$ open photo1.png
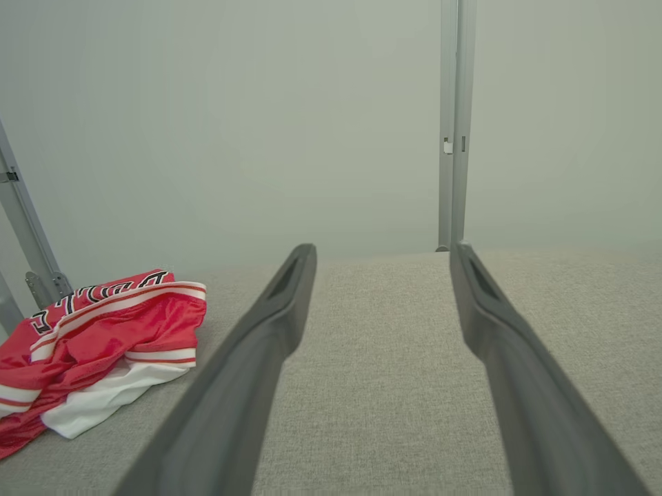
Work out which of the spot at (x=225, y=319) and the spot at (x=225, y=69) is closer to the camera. spot at (x=225, y=319)
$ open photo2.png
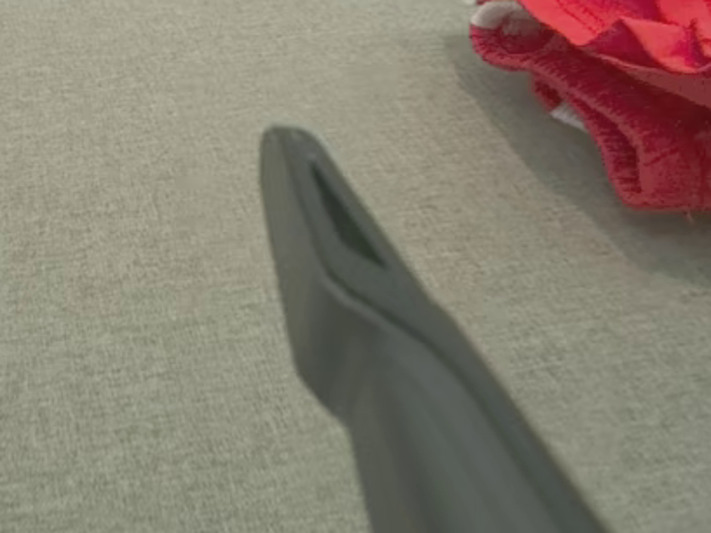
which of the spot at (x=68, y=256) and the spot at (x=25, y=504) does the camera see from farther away spot at (x=68, y=256)
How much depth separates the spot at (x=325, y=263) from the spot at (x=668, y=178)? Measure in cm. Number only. 19.7
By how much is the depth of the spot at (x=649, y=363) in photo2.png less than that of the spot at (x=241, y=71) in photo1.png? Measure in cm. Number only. 43.5
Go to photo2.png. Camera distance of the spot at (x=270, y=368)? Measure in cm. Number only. 23.7
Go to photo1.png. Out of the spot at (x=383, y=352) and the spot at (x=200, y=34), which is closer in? spot at (x=383, y=352)
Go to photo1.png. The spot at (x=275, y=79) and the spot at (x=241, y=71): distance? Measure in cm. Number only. 6.9
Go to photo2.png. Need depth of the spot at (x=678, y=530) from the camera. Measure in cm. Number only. 23.4
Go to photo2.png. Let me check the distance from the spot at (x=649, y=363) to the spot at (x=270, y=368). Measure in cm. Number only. 9.9
